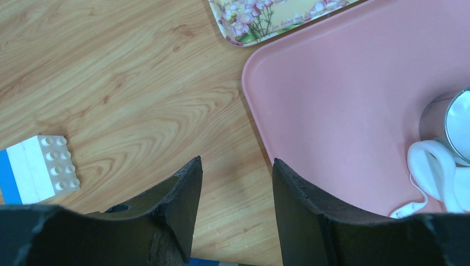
how far sideways is the pink tray at <343, 81> from the tool tip
(Unit: cm) A rough figure will do.
Answer:
10 cm to the right
How far are the pincers' tips from the blue-and-white brick, in cm? A rough figure will do.
Answer:
22 cm
how far ahead of the gripper tips is the floral tray at <253, 20> along its axis
(Unit: cm) A rough figure will do.
Answer:
16 cm
Going 6 cm along the direction the fingers point: short of the pink tray at <343, 81> still?
Answer:
Yes
Is the gripper pointing at the floral tray at <253, 20> tightly enough, meaning within 3.5 cm?
Answer:
Yes
